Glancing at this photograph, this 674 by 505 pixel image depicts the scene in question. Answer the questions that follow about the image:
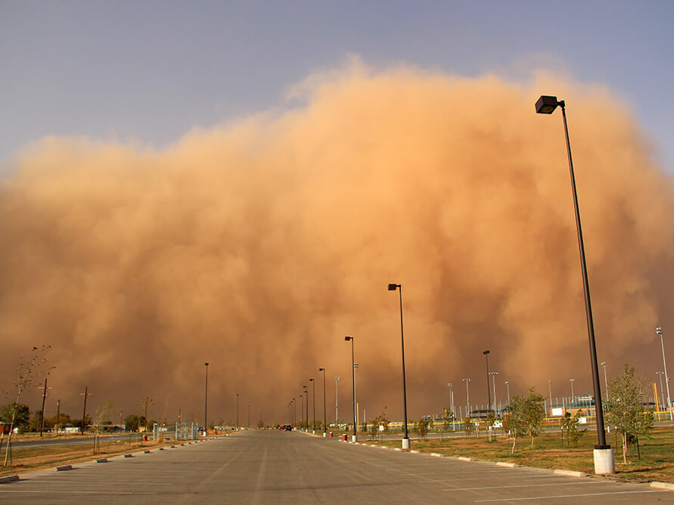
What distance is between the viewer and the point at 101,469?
19.2 metres

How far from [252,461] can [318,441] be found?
29308 millimetres

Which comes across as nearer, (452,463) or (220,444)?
(452,463)

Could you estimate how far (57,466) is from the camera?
22.0 metres

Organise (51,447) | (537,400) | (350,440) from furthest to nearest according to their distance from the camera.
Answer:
(350,440) → (51,447) → (537,400)

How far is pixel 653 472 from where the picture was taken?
14.6m

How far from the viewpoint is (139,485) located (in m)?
13.9

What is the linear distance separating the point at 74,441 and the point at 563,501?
180 feet

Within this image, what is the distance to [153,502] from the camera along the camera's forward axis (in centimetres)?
1076

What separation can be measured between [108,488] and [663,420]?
79418 millimetres

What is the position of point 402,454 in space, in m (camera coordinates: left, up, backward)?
(-3.30, -10.26, -28.05)

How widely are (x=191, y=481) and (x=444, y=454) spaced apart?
14.9 metres

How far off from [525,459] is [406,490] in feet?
35.3

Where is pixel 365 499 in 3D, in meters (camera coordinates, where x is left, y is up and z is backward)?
(-0.57, -4.89, -10.95)

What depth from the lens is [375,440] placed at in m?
50.2

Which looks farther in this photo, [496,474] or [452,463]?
[452,463]

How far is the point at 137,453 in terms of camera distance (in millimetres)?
30160

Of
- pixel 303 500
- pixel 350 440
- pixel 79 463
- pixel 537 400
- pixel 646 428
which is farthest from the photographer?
pixel 350 440

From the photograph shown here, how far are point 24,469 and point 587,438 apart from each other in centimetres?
3200

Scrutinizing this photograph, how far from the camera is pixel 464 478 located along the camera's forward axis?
14863 millimetres

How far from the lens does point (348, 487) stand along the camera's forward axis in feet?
42.9

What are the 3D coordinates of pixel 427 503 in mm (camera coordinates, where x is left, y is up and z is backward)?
(-1678, -4671, -10306)

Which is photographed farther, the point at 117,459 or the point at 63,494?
the point at 117,459
